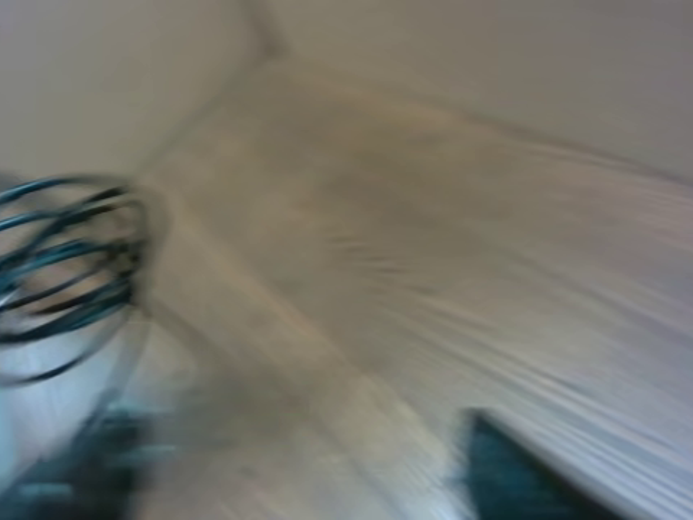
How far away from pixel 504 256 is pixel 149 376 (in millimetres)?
486

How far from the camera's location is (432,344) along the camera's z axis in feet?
1.705

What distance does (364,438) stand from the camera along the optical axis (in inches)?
19.15

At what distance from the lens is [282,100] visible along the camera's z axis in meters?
0.886

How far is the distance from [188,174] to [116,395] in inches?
16.61

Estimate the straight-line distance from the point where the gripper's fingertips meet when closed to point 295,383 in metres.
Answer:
0.469

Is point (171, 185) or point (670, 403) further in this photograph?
point (171, 185)

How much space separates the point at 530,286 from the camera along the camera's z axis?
0.519 metres

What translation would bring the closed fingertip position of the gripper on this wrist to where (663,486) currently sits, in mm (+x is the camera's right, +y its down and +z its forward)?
(259, 145, 297)

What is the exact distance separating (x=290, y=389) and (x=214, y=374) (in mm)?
115

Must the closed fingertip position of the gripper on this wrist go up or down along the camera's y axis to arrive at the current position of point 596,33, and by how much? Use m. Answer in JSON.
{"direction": "up", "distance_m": 0.255}

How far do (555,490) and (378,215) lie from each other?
1.921 feet

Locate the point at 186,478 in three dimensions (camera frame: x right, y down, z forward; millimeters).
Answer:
(-184, 252, 526)

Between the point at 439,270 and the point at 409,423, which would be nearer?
the point at 409,423

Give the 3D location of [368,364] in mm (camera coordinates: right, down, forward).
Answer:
(24, 117, 531)

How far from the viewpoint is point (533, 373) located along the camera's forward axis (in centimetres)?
46.9

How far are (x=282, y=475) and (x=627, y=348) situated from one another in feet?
1.188

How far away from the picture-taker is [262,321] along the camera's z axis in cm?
61.3

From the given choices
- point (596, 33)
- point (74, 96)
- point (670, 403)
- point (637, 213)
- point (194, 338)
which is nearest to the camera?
point (670, 403)

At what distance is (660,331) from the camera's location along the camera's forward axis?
454mm

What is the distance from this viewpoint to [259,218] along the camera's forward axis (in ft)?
2.374

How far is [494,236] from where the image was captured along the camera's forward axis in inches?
22.37

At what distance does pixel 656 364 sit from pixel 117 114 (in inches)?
35.55

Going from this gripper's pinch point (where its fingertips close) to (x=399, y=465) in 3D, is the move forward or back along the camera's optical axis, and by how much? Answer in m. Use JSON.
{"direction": "forward", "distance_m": 0.368}

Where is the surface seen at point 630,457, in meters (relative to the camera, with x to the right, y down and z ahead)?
(0.236, 0.164, 0.408)

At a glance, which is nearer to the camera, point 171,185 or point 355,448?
point 355,448

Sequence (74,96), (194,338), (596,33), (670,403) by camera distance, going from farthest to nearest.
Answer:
(74,96), (194,338), (596,33), (670,403)
